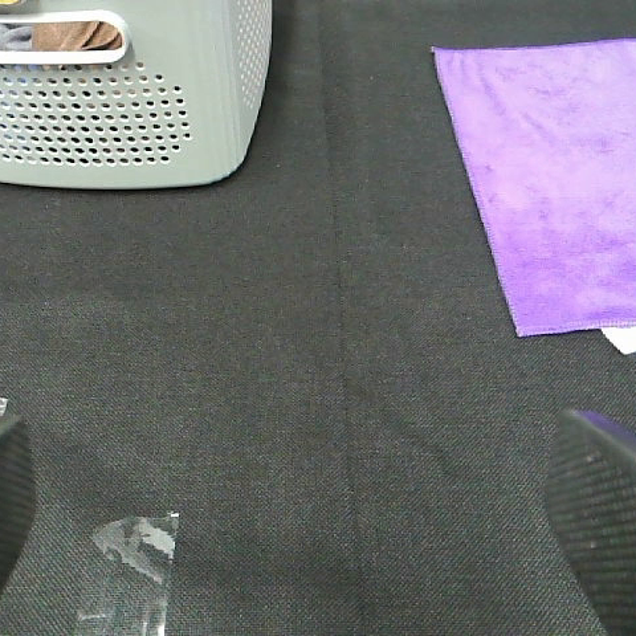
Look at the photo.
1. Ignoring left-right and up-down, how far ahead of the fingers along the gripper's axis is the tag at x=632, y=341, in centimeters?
27.2
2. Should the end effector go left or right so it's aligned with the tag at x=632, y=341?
right
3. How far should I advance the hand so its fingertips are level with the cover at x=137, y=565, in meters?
0.159
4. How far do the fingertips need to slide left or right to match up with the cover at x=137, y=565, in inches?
left: 3.0
